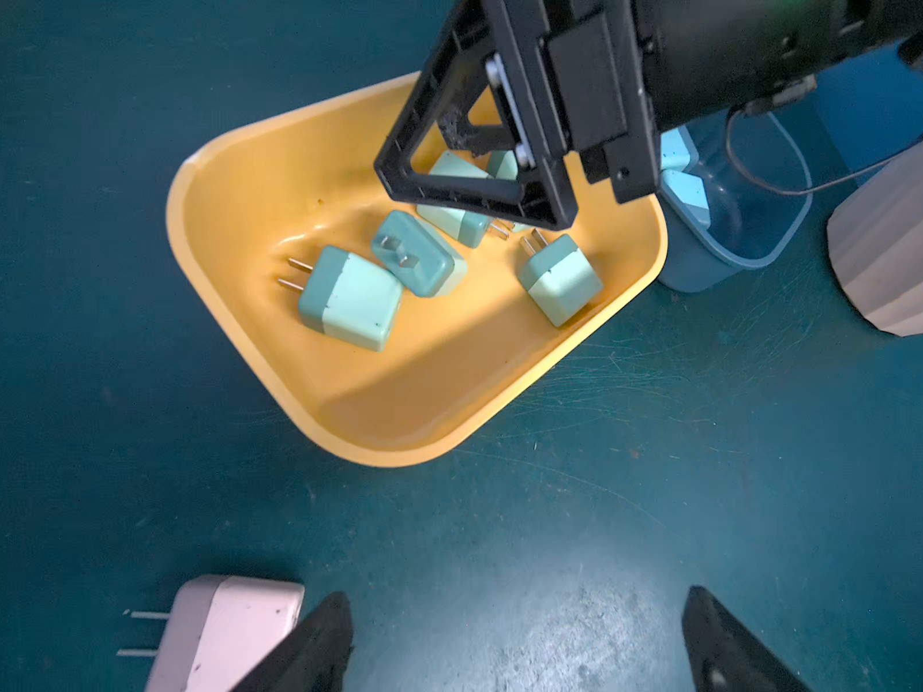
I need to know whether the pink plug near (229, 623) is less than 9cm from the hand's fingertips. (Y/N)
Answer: N
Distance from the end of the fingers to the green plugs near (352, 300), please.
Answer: 15.7cm
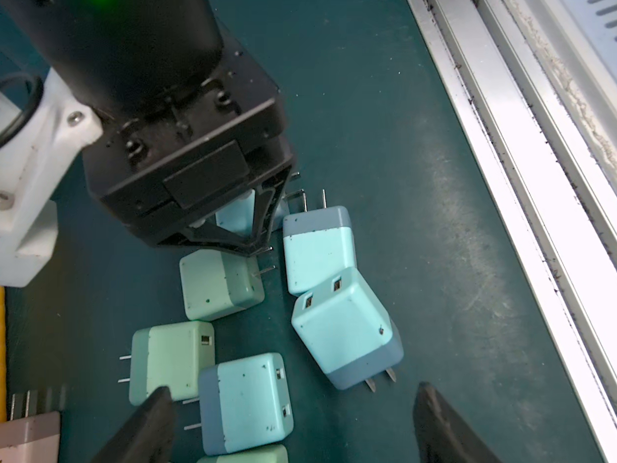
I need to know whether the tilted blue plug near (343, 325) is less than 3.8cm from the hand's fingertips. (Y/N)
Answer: N
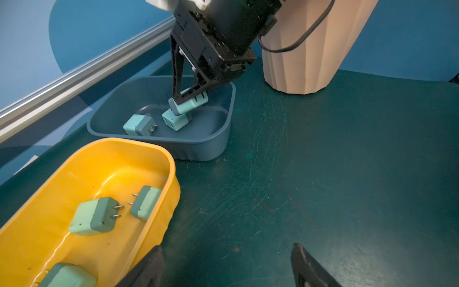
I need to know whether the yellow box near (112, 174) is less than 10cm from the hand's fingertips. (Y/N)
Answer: N
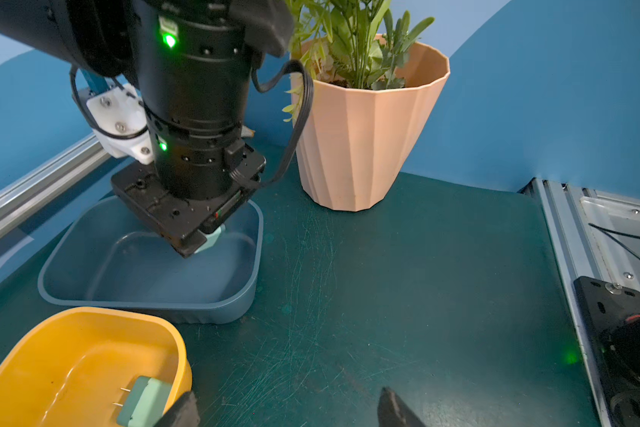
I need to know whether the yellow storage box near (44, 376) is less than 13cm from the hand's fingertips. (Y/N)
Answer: N
